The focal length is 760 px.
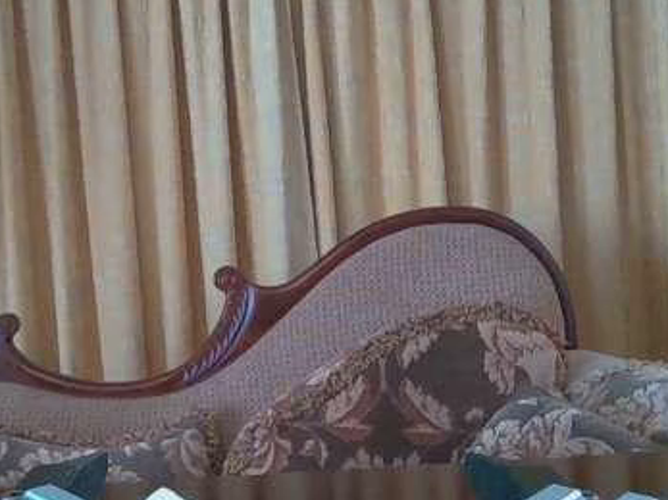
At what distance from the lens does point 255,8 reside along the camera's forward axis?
7.469 ft

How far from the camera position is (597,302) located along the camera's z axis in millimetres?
2391

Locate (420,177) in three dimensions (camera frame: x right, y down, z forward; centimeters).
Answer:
(25.8, -21.8, 236.0)

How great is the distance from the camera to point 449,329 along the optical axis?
1542 millimetres

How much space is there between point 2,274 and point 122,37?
2.683 feet

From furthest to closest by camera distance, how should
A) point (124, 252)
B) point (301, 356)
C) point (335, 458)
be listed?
point (124, 252) > point (301, 356) > point (335, 458)

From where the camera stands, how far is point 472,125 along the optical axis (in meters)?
2.39

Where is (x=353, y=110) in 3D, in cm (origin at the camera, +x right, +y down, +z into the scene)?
(5.4, -42.8, 236.8)

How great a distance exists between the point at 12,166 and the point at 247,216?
0.74 meters

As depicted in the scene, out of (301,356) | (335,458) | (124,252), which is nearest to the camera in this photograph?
(335,458)

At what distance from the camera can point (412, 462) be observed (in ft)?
4.84

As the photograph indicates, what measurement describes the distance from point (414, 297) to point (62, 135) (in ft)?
4.04

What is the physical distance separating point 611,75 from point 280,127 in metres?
1.01

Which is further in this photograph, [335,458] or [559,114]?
[559,114]

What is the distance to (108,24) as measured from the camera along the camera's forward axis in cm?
227.0

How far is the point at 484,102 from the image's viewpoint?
2391mm

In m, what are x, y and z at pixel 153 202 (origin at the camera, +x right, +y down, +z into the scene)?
(-0.558, -0.145, 2.289)

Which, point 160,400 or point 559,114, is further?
point 559,114

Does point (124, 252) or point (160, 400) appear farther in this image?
point (124, 252)

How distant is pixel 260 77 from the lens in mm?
2271

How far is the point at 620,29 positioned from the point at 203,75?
1273 mm

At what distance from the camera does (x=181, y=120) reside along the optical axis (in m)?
2.29

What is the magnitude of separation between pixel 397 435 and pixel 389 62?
1.30 m
